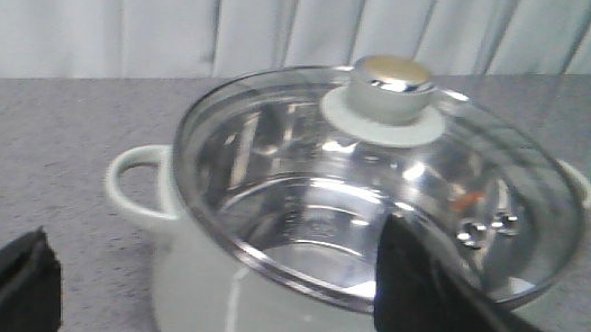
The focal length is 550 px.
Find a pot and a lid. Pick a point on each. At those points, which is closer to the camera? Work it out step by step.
Pot: at (262, 305), depth ≈ 25.9 cm
Lid: at (417, 137), depth ≈ 29.7 cm
Compare the depths: 25.9 < 29.7
Answer: pot
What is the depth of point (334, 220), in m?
0.434
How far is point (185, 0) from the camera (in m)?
0.647
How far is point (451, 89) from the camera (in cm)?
75.7
